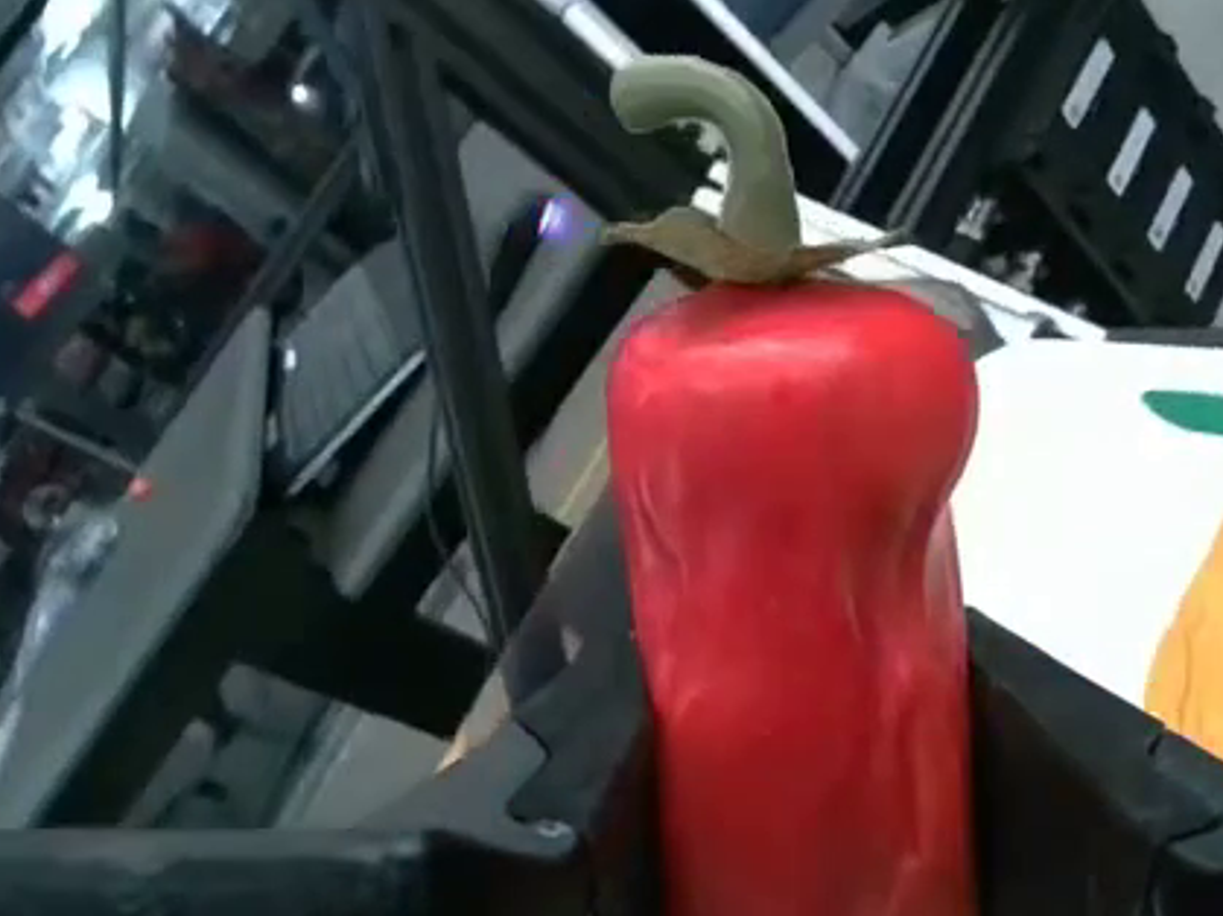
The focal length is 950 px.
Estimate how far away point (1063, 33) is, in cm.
43.2
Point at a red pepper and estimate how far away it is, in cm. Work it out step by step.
Position in the image: (795, 614)
Endpoints: (623, 526), (947, 524)
Span in the image = sqrt((947 - 623)^2 + (526 - 524)^2) = 324 px
Real span: about 2.8 cm
Depth = focal length * real span / span in the image = 950 * 2.8 / 324 = 8.2 cm
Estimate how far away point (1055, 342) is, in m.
0.22
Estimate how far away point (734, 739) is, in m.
0.08
